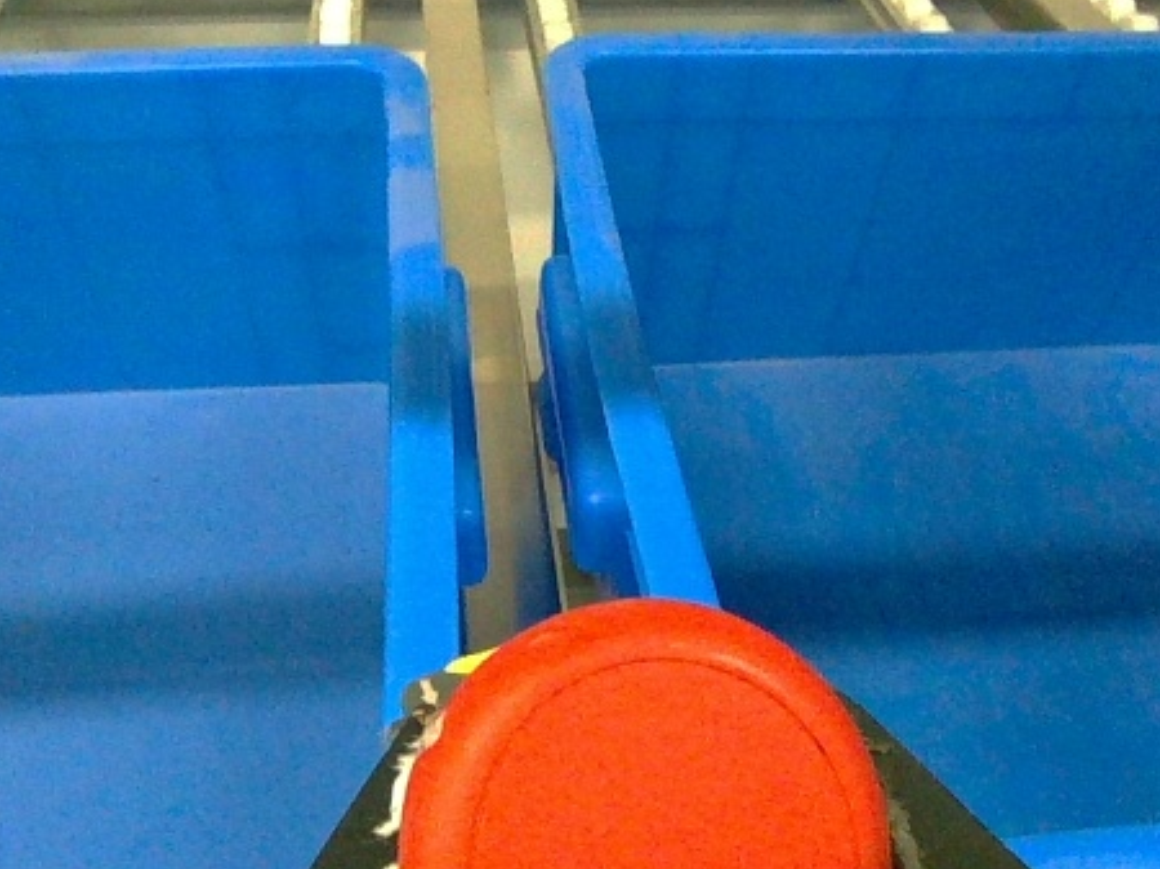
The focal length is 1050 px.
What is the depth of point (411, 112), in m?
0.35
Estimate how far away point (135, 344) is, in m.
0.45
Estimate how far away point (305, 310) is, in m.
0.44
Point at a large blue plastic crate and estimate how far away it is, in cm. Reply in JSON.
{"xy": [88, 486], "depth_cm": 43.8}
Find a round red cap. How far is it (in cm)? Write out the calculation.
Position in the image: (650, 867)
Endpoints: (400, 849), (888, 849)
Apparent span = 888 − 400 = 488 px
Real span ≈ 3.4 cm
Depth = focal length × real span / apparent span = 1050 × 3.4 / 488 = 7.3 cm
